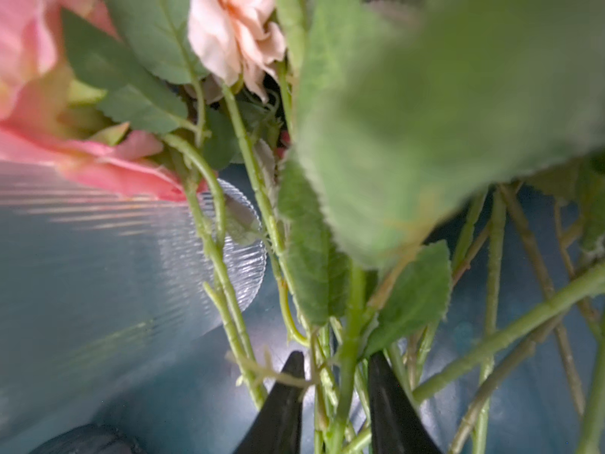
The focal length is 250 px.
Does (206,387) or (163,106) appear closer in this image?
(163,106)

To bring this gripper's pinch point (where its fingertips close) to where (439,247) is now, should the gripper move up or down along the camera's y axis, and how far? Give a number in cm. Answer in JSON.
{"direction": "up", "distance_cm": 4.3}

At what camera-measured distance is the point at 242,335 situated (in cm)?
11.5

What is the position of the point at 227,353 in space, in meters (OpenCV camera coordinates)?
(-0.047, 0.076, 0.170)

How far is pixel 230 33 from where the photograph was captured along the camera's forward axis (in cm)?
9.7

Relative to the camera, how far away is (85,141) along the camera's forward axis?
93mm

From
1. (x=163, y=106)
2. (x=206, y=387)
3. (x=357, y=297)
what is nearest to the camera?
(x=357, y=297)

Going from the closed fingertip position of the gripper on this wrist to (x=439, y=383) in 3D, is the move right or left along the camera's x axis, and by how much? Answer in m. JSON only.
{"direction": "right", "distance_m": 0.047}

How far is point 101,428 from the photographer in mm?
205

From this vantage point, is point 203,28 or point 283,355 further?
point 283,355

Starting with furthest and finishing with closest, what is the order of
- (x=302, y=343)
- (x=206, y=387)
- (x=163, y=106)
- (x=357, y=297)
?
(x=206, y=387)
(x=302, y=343)
(x=163, y=106)
(x=357, y=297)

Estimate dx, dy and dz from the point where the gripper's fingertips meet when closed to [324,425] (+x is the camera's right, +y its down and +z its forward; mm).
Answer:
(-1, 29, 14)

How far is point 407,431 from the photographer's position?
0.059 metres

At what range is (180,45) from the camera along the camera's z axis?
3.89 inches

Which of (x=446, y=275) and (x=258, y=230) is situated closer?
(x=446, y=275)

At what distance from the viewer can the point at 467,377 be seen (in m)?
0.124

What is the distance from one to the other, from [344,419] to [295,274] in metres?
0.055

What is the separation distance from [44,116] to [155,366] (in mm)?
162

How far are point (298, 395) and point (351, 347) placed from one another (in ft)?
0.072

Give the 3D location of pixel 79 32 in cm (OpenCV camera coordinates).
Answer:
(-7.2, -5.9, 9.0)

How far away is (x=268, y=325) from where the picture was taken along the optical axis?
0.528ft

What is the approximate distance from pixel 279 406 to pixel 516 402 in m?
0.129

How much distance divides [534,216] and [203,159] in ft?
0.509

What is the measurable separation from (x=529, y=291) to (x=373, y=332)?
0.306ft

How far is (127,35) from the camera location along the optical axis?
0.321ft

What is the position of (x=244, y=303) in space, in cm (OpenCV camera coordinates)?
(-3.5, 4.5, 16.3)

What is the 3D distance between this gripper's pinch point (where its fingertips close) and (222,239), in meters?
0.065
